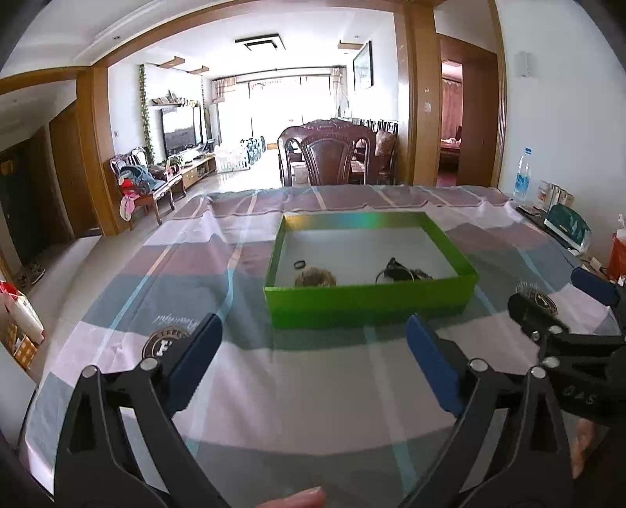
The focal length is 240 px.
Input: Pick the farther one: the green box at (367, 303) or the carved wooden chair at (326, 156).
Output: The carved wooden chair
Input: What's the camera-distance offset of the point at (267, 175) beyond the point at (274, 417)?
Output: 385.7 centimeters
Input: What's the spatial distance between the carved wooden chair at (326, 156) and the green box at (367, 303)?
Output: 90.2 centimeters
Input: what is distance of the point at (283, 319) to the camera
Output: 29.0 centimeters
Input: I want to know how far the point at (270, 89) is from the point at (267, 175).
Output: 249.8 centimeters
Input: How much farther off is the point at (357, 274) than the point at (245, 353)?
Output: 12.6 centimeters
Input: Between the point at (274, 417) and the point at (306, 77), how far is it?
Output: 600.5 centimeters
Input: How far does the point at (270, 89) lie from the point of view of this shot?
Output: 466.3 centimeters
